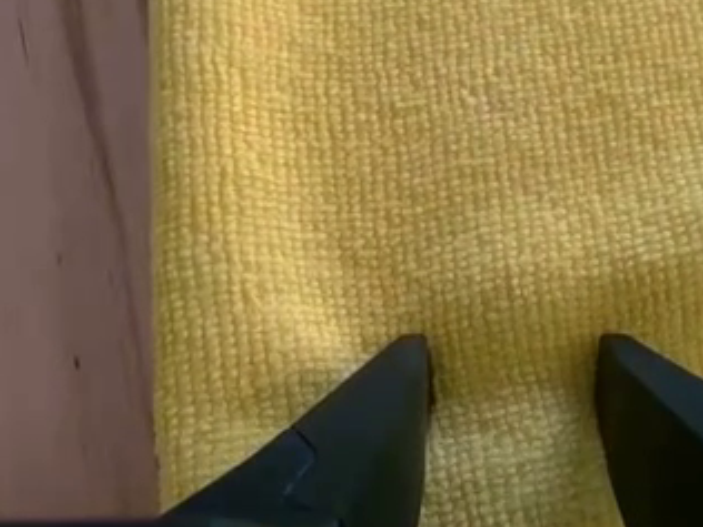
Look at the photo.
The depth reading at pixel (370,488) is 6.6 cm.
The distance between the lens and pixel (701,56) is 10.4 cm.
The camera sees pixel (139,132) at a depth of 11.4 cm.
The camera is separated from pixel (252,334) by 9.9 cm.
